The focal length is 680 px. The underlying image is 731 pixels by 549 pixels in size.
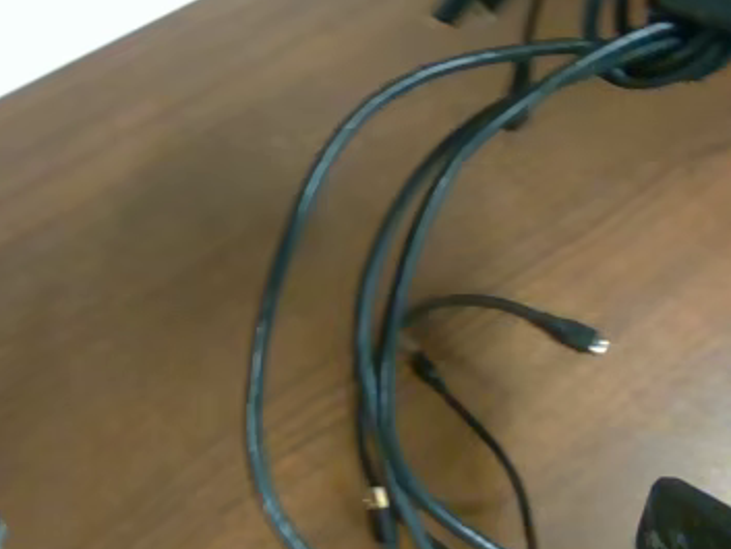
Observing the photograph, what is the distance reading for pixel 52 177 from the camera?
1.754ft

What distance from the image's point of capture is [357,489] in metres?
0.417

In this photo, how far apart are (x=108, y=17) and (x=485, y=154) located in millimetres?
358

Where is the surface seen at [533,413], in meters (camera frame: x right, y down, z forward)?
(0.108, 0.090, 0.441)

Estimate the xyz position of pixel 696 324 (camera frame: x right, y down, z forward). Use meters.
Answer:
(0.227, 0.034, 0.473)

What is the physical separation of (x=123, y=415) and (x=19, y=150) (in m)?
0.262

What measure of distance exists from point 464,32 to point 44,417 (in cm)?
47.3

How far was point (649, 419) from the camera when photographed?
0.440 metres

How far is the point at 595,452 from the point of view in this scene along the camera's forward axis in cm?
42.9

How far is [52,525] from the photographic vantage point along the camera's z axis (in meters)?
0.404

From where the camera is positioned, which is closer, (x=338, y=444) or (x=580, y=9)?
(x=338, y=444)

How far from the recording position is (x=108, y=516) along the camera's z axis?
16.01 inches

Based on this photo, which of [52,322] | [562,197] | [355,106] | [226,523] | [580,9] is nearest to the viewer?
[226,523]

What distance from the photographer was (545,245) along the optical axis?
50.3cm

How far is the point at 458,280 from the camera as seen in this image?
0.489 metres

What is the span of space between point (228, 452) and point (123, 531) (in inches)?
3.07

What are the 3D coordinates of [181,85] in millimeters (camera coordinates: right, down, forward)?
(-163, -166, 583)

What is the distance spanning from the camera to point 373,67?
593 mm

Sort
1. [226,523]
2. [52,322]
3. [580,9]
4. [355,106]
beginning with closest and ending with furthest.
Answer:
[226,523] < [52,322] < [355,106] < [580,9]

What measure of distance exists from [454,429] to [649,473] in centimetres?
12.1

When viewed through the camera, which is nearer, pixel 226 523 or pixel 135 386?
pixel 226 523

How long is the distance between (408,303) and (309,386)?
0.093m

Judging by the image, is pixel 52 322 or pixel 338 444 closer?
pixel 338 444
